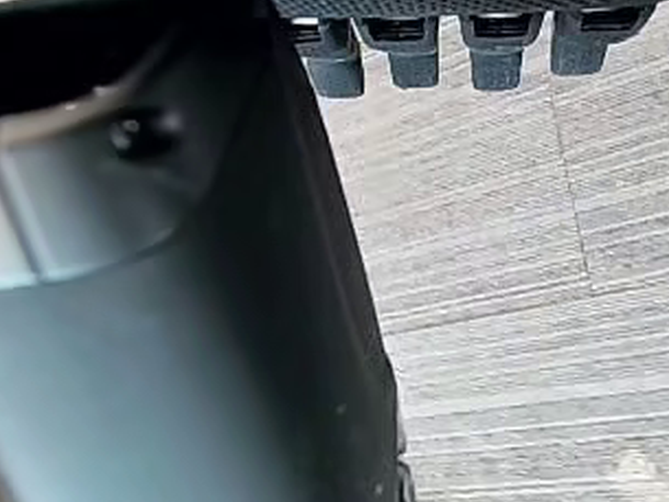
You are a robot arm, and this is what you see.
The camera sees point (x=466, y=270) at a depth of 0.710 metres.
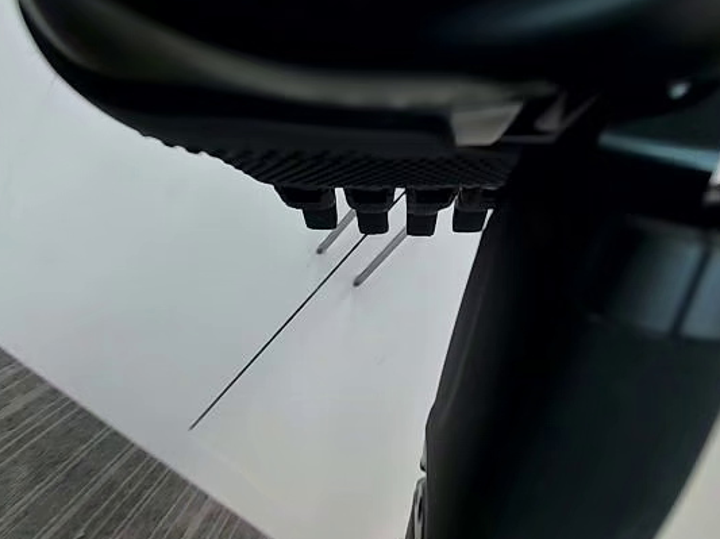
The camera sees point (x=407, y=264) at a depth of 0.477 metres.
